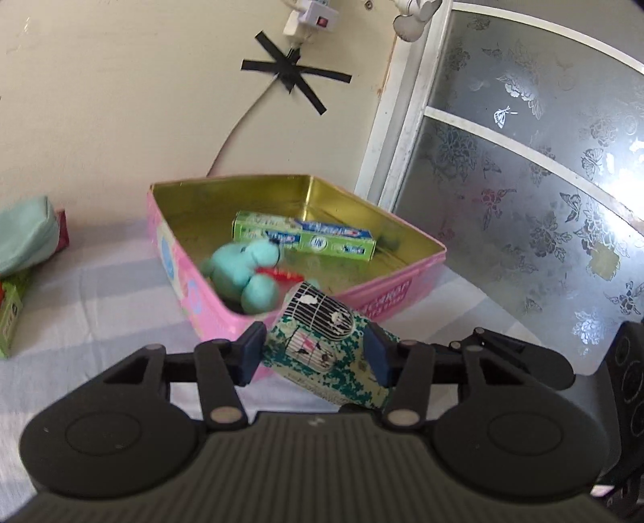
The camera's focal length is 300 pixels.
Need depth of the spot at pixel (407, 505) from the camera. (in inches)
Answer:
Approx. 1.4 in.
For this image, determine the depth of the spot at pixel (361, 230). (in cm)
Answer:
Approx. 45.8 cm.
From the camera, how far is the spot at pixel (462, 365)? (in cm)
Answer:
Approx. 8.6 cm.
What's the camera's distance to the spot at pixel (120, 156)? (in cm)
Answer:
Approx. 35.6 cm.
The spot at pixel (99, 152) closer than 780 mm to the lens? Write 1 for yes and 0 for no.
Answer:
1
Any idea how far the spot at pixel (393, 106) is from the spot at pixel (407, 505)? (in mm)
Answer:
Approx. 690 mm.
